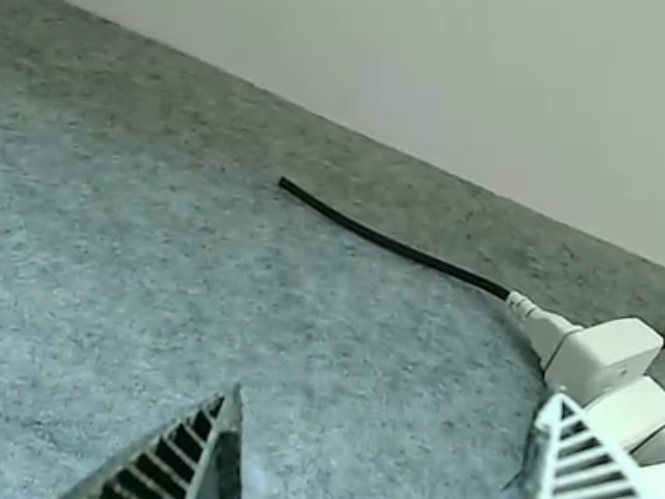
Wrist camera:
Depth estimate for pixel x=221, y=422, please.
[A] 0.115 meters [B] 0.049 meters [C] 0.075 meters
[A]
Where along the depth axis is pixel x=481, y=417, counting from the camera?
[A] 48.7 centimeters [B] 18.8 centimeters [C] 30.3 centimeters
[C]
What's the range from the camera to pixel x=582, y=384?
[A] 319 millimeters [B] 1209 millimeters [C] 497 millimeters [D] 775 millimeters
[A]
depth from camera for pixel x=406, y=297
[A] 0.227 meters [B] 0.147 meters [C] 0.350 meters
[C]
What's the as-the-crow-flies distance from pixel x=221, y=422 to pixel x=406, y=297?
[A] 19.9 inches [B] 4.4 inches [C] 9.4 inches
[C]
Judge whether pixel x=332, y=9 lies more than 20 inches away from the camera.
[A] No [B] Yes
[A]
